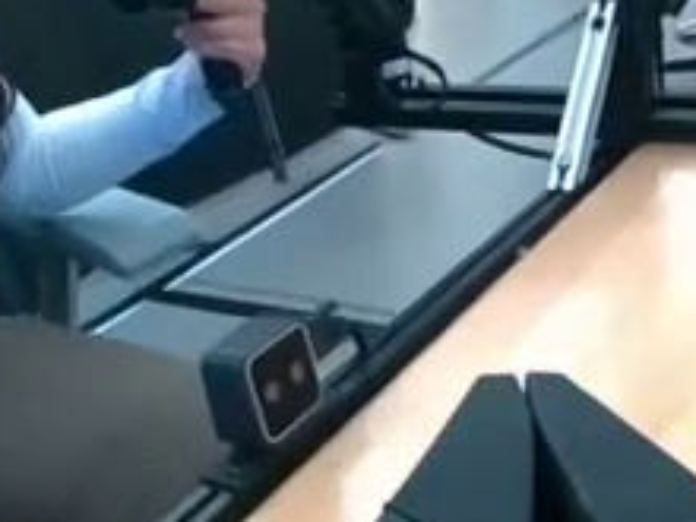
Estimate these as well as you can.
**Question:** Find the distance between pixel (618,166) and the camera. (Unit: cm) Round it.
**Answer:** I'd estimate 74 centimeters.

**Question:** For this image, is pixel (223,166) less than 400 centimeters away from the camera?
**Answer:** yep

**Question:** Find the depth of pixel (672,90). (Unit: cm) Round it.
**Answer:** Roughly 79 centimeters from the viewpoint.

